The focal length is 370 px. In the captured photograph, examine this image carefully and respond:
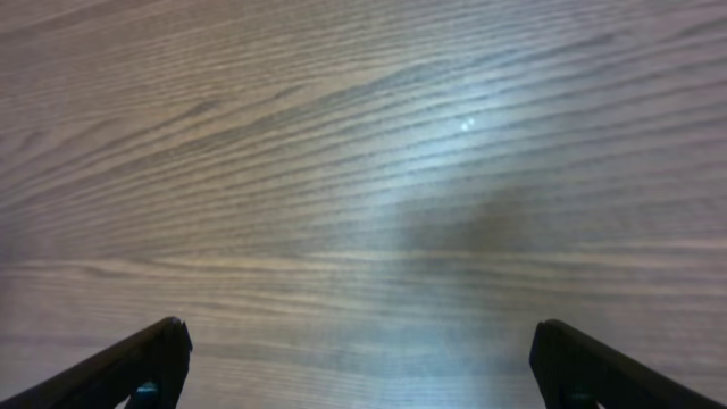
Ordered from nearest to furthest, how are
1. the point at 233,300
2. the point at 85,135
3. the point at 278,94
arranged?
the point at 278,94, the point at 233,300, the point at 85,135

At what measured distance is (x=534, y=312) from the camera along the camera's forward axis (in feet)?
0.748

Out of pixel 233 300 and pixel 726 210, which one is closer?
pixel 726 210

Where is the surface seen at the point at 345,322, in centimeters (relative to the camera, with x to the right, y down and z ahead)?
(-1.0, 8.5, 26.4)

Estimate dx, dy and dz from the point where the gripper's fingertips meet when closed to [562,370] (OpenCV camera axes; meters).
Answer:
(0.045, 0.003, -0.013)

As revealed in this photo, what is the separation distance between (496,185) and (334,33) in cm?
14.7

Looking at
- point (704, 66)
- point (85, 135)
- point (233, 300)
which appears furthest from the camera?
point (85, 135)

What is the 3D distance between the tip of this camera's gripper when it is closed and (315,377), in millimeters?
206

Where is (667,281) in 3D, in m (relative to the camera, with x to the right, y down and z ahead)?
(0.174, 0.044, 0.207)

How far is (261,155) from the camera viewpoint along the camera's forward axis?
27.1cm

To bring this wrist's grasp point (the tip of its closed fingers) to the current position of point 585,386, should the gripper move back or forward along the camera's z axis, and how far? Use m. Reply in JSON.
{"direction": "back", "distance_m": 0.020}

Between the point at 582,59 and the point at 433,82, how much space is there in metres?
0.084

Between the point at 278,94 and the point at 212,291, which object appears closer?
the point at 278,94

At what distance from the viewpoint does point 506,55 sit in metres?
0.220

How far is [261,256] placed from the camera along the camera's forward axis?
0.912 feet

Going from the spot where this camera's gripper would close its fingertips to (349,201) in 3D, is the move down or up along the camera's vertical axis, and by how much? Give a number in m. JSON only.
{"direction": "up", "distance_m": 0.036}

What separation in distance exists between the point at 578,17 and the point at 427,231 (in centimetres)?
15.2

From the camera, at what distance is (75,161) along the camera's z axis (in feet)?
1.056

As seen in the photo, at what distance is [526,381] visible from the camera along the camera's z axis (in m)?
0.233

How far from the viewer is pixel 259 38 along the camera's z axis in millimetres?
263

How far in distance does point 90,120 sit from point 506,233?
1.131 feet

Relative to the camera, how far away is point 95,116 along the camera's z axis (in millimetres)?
311

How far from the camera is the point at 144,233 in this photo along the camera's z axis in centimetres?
30.7

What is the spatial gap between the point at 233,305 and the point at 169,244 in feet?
0.242

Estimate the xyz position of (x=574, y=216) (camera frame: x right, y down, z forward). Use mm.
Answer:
(127, 8, 217)

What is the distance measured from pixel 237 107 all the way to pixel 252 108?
0.012 meters

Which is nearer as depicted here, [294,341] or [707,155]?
[707,155]
